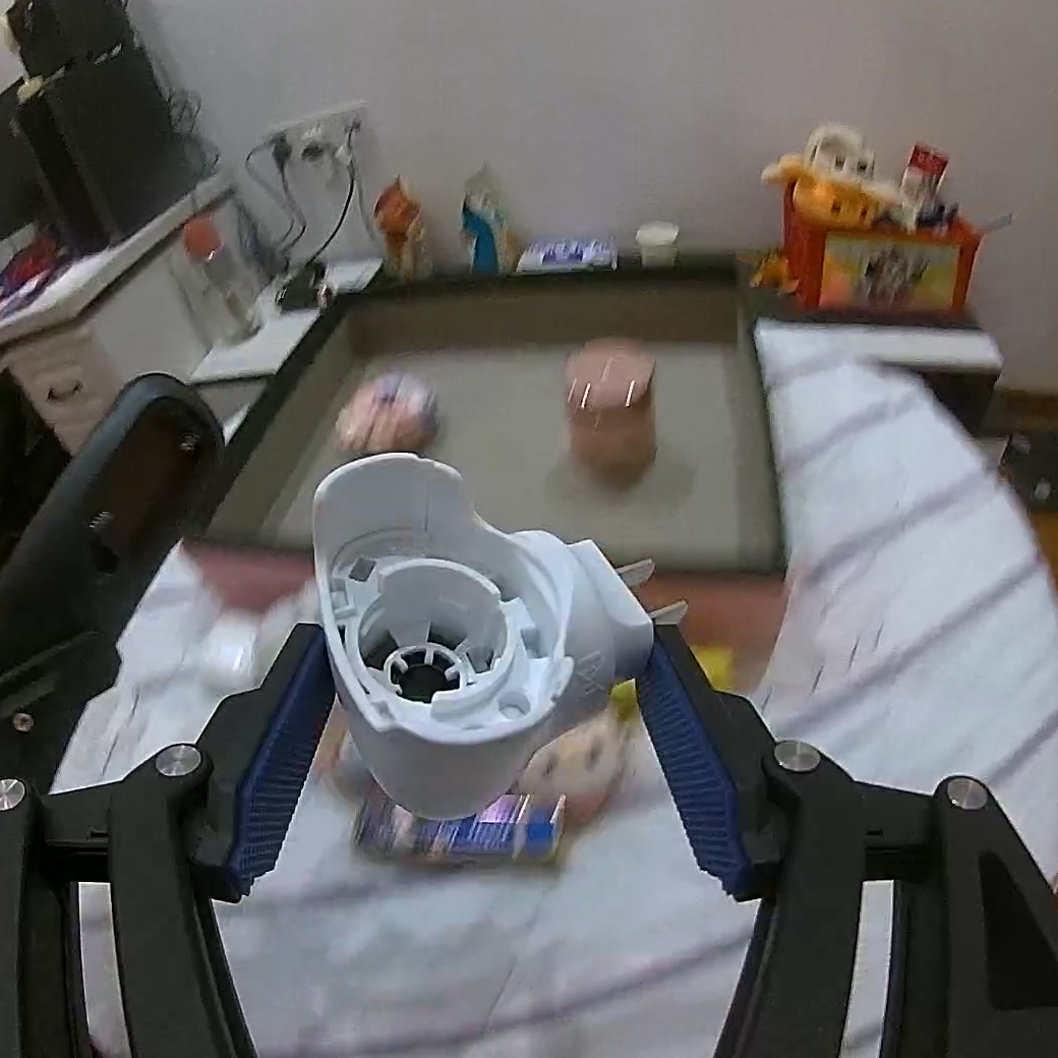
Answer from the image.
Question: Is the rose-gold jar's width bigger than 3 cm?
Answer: yes

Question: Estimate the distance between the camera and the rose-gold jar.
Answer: about 30.0 cm

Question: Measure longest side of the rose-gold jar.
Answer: about 7.6 cm

